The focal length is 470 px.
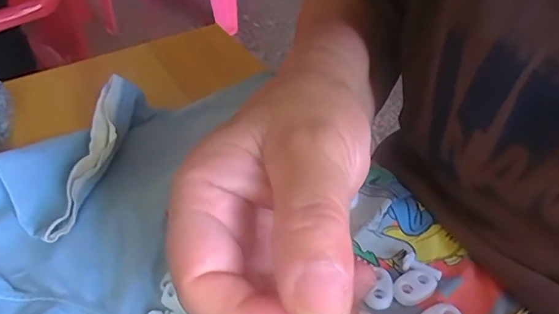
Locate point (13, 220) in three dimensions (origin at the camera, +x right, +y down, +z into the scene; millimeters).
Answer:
(-153, 37, 267)

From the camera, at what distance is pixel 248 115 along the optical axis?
165mm

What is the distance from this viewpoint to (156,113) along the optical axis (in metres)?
0.338

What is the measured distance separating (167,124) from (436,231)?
19.5 centimetres

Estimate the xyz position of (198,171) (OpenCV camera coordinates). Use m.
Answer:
(-0.026, 0.005, 0.151)

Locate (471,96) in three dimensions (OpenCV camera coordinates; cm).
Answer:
(8.7, -2.7, 21.3)

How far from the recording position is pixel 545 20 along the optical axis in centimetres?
18.4

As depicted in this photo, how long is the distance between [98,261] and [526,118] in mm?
218

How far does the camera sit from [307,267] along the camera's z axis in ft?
0.414

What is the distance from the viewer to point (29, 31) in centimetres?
78.2

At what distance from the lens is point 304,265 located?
0.126 m

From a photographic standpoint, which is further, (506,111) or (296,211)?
(506,111)

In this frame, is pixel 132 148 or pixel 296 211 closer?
pixel 296 211

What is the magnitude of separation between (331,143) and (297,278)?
1.81 inches

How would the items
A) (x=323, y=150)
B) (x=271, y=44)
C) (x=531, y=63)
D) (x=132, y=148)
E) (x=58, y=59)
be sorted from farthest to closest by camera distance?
(x=271, y=44) > (x=58, y=59) > (x=132, y=148) > (x=531, y=63) > (x=323, y=150)

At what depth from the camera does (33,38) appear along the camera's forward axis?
81.6 cm

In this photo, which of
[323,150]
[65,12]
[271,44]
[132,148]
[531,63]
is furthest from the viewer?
[271,44]

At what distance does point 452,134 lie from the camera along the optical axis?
0.230 meters

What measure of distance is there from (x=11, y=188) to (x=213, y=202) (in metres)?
0.176

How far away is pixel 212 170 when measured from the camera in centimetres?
15.1

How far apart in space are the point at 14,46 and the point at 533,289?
0.848m

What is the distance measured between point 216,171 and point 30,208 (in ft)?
0.570

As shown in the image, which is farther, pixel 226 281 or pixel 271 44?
pixel 271 44
